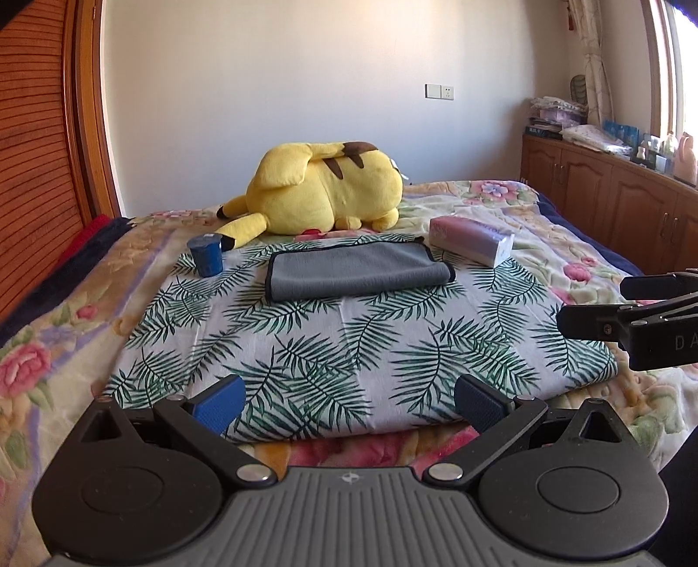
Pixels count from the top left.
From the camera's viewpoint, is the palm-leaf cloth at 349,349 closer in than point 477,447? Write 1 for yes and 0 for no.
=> 0
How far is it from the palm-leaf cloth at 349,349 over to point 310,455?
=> 142 millimeters
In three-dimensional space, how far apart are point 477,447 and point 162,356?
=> approx 412 millimeters
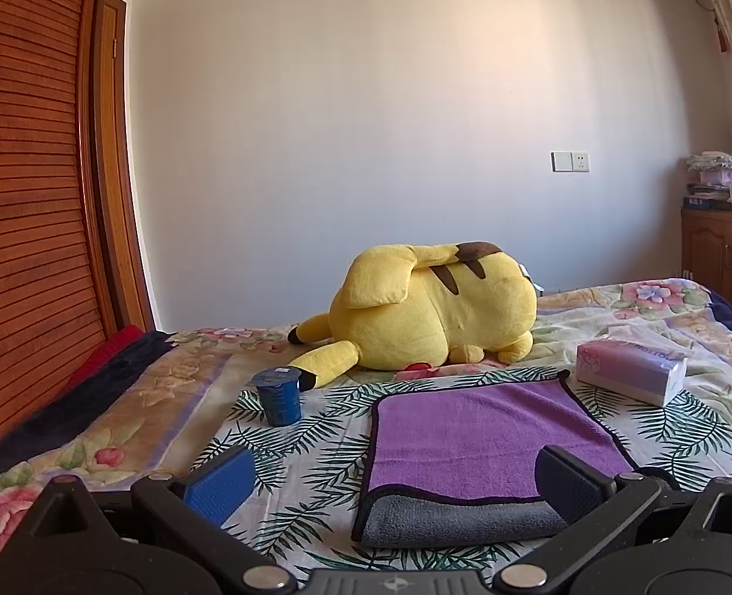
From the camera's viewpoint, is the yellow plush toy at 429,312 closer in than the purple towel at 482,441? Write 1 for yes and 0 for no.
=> 0
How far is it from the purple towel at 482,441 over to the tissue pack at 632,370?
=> 242 millimeters
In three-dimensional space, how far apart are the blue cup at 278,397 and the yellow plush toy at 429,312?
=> approx 323 millimeters
